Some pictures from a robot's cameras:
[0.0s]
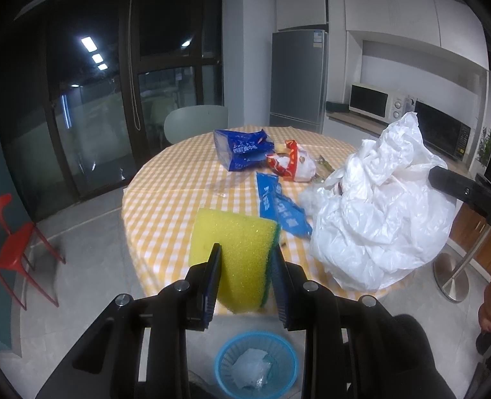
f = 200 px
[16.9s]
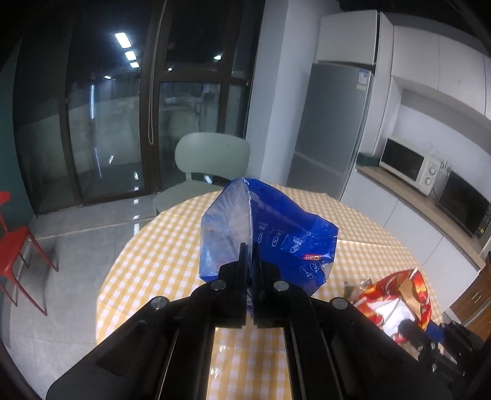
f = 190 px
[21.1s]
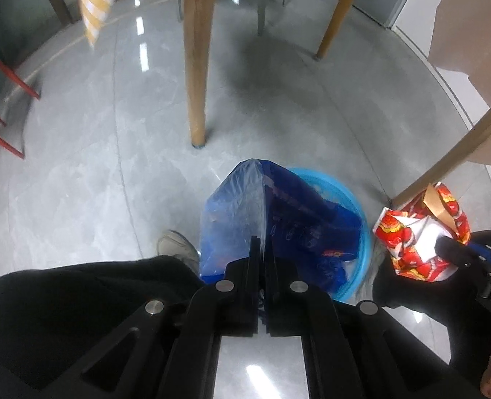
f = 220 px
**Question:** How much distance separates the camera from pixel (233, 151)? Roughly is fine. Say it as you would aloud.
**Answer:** six hundred sixty-three millimetres

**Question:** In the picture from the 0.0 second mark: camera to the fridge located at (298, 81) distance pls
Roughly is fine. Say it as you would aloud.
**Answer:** one thousand two hundred seventy-seven millimetres

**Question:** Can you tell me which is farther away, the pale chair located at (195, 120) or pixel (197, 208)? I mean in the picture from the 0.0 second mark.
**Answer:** the pale chair located at (195, 120)

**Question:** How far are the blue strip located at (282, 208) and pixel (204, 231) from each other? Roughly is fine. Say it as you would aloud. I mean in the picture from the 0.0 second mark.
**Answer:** two hundred twenty-one millimetres

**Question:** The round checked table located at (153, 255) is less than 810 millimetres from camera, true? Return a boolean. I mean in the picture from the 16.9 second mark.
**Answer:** true

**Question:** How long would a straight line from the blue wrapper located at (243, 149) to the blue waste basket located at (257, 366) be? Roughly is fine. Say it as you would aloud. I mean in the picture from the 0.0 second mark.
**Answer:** eight hundred twenty-two millimetres

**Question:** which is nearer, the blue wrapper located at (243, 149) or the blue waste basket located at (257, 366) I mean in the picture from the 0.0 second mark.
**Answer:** the blue wrapper

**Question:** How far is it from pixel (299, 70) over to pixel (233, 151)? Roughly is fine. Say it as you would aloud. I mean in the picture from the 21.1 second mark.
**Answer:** four hundred forty millimetres

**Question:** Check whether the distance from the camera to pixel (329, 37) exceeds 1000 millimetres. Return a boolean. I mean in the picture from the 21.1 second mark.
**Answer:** false

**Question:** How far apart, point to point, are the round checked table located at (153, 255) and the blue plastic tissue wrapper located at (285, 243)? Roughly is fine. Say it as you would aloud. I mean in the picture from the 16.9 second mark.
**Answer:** two hundred eighty-six millimetres

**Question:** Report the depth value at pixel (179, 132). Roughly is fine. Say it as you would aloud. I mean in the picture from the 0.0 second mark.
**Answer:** one thousand two hundred fifty-seven millimetres

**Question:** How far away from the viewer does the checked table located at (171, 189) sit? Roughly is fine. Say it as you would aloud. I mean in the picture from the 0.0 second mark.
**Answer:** four hundred seven millimetres

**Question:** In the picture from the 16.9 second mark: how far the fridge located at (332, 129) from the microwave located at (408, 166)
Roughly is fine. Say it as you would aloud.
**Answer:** six hundred six millimetres

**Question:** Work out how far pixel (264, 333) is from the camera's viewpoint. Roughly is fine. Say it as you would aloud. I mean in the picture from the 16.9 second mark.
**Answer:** two hundred thirty-four millimetres

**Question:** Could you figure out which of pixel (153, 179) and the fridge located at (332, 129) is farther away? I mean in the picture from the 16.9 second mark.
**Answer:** pixel (153, 179)

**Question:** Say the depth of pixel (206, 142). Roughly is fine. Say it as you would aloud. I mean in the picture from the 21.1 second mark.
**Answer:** six hundred sixty-nine millimetres

